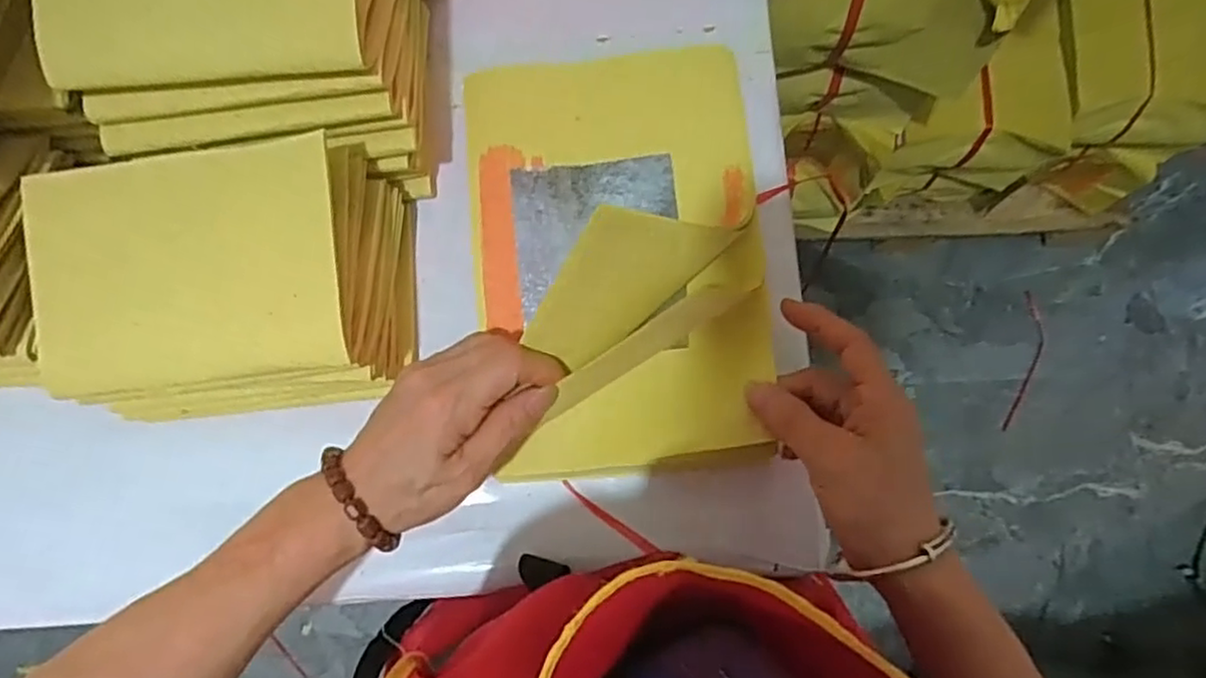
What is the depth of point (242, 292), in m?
0.32
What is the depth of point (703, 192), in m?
0.30
